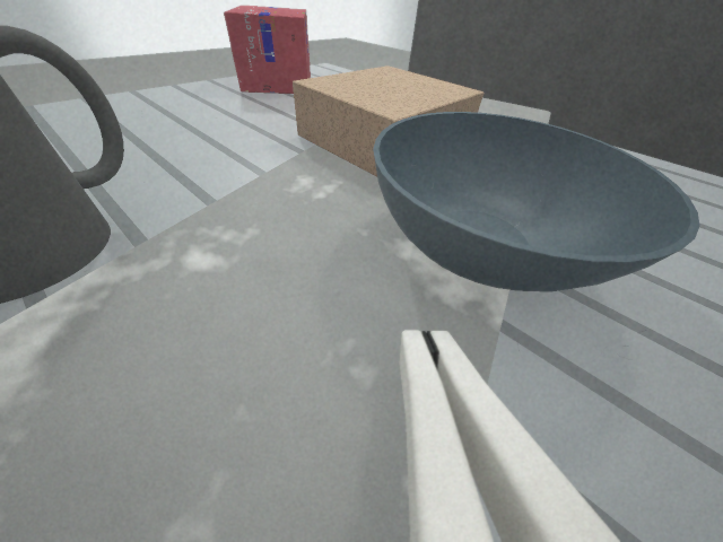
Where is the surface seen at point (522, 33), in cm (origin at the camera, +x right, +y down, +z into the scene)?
(32.3, -47.7, 56.5)

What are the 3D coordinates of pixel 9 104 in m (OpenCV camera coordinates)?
(-0.153, -0.072, 0.123)

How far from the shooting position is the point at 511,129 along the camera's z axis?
20.4cm

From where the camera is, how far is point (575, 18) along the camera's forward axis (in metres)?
0.508

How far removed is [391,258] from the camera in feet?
0.578

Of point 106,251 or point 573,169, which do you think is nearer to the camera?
point 106,251

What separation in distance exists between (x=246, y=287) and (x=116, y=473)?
8.6 cm

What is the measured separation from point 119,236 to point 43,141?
5.7 cm

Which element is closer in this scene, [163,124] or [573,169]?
[573,169]

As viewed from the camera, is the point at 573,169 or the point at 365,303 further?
the point at 573,169

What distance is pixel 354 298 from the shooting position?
0.152m

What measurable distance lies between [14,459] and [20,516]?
20 mm

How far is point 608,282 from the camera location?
0.174 metres

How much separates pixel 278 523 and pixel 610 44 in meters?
0.780

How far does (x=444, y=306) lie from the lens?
0.499ft

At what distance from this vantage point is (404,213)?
5.05 inches

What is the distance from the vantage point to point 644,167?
6.18 inches
